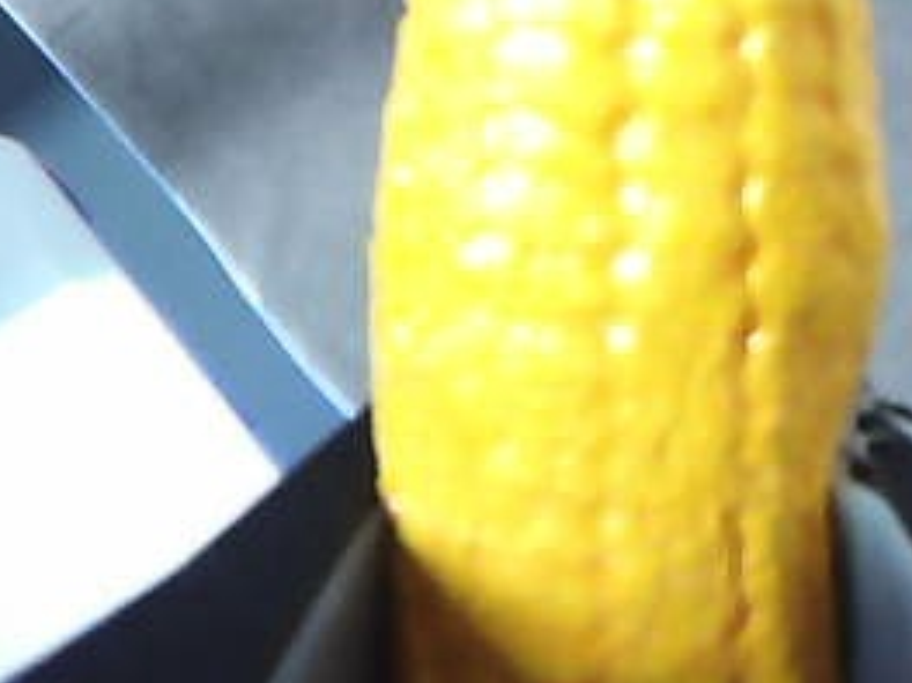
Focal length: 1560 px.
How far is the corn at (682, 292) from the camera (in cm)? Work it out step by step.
Physical size ≈ 3.4 cm
Opposite edges: (371, 283), (880, 298)
Apparent size = √((880 − 371)² + (298 − 283)²) = 509 px
Distance from the camera = focal length × physical size / apparent size = 1560 × 3.4 / 509 = 10.4 cm
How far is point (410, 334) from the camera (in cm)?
10.1
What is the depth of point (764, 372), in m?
0.098
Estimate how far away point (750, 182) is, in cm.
9.8
